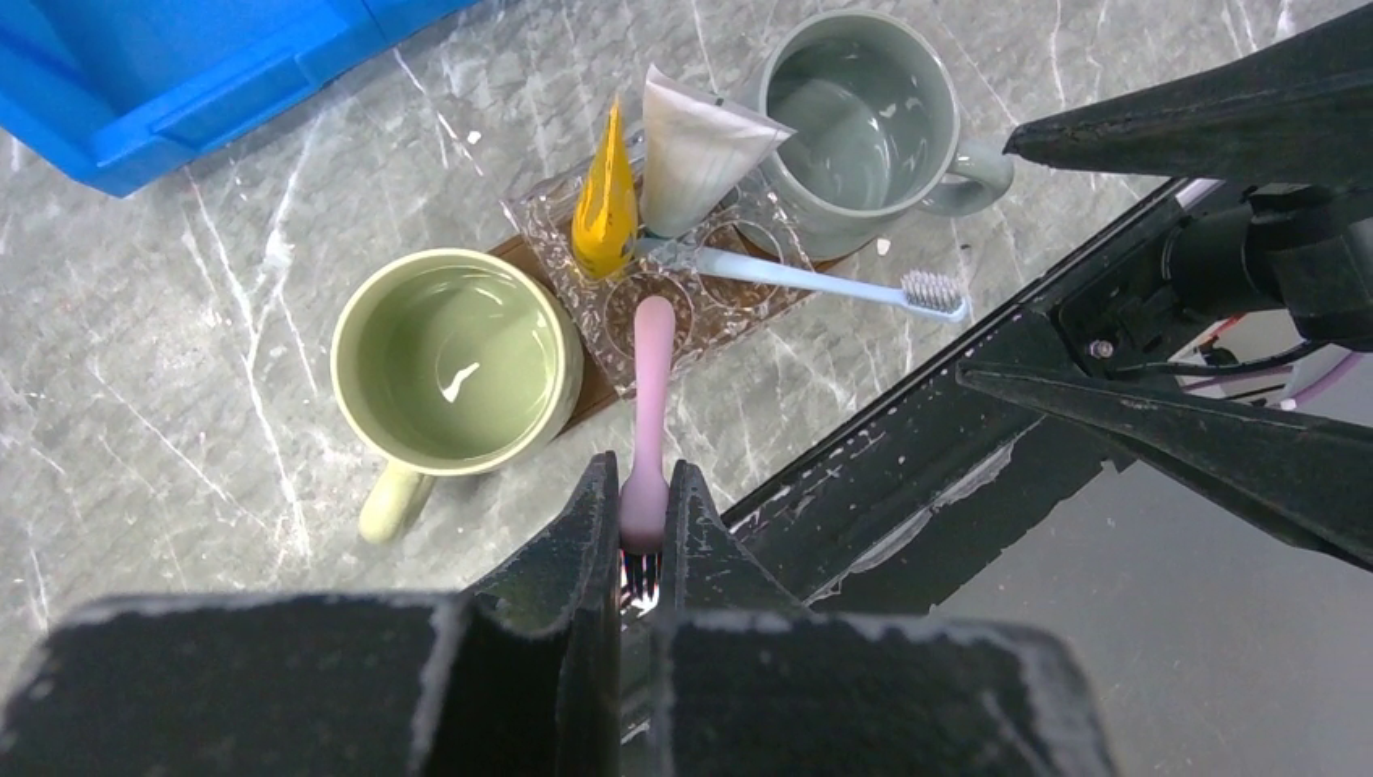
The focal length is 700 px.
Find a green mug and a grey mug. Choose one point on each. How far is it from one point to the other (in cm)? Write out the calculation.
Green mug: at (455, 363), depth ≈ 35.7 cm
Grey mug: at (850, 81), depth ≈ 36.1 cm
Gap across the image ≈ 25.0 cm
Depth gap = 36.1 − 35.7 = 0.4 cm
Straight-line distance = √(gap across the image² + depth gap²) = √(25.0² + 0.4²) = 25.0 cm
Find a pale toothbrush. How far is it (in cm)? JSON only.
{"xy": [926, 295], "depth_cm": 23.8}
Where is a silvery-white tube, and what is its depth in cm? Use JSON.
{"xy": [713, 138], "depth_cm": 23.7}
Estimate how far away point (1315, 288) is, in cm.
33.4
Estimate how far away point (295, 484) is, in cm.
37.6
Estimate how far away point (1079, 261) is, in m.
0.44
